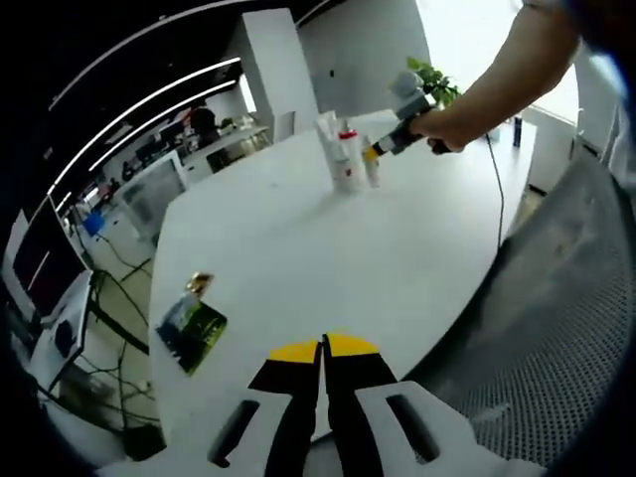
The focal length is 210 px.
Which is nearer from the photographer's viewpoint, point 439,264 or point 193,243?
point 439,264

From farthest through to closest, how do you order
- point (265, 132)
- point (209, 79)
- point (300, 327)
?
point (209, 79), point (265, 132), point (300, 327)

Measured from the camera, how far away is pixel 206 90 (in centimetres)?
397.8

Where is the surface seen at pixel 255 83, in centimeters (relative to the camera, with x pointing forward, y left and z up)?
(225.1, 91.3, 214.3)

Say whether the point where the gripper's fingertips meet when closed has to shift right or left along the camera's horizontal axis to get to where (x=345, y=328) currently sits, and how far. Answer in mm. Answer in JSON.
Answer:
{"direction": "right", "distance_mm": 31}

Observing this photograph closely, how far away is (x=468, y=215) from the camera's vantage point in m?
0.324

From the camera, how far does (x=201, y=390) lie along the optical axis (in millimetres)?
193

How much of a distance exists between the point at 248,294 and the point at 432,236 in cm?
31.0

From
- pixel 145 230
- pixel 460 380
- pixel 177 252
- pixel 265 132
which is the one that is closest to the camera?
pixel 460 380

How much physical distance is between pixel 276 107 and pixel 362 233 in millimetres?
2737

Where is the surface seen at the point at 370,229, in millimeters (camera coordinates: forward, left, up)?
(361, -85, 16)

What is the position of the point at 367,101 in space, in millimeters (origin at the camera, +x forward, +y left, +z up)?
(2504, -651, 1942)

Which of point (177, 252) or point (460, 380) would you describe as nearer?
point (460, 380)

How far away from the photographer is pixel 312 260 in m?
0.336

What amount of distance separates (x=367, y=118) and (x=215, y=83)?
5396mm

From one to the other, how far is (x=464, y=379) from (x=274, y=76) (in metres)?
3.099

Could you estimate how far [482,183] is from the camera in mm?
388

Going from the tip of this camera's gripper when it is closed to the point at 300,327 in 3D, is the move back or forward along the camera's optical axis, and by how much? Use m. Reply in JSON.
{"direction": "forward", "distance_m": 0.125}

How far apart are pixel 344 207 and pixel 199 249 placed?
1.169ft

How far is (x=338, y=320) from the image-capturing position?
24.5 cm

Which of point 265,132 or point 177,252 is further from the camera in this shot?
point 265,132

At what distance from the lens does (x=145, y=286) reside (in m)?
1.620

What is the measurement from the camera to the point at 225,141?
242.6 centimetres

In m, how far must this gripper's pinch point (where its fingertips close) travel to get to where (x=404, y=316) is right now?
0.150

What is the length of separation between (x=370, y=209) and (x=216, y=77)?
19.873 ft

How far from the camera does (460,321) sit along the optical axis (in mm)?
196

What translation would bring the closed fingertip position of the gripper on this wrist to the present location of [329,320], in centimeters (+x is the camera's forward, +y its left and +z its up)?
(12.4, -1.2, -5.2)
